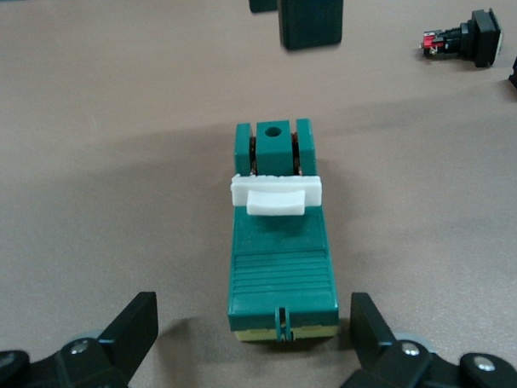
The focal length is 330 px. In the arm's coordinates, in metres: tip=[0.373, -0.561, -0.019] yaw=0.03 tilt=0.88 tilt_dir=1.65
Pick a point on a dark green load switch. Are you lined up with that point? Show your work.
Dark green load switch: pixel (278, 259)
Where the gripper would land if lowered vertically: (254, 311)
Gap right in the picture ≈ 0.015 m
Gap up in the picture ≈ 0.005 m
Picture right, in the arm's axes = (cos(yaw), sin(yaw)) = (cos(0.03), sin(0.03)) = (1.000, 0.030)
Picture up, in the arm's axes = (-sin(yaw), cos(yaw)) = (-0.030, 1.000)
Move = gap right · picture right + gap up · picture up = 0.015 · (1.000, 0.030) + 0.005 · (-0.030, 1.000) = (0.015, 0.005) m
New position = tip + move = (0.373, -0.561) + (0.015, 0.005) = (0.388, -0.556) m
Length of the move = √(0.015² + 0.005²) = 0.016 m
Lined up (within 0.02 m)? 0.016 < 0.02, so yes
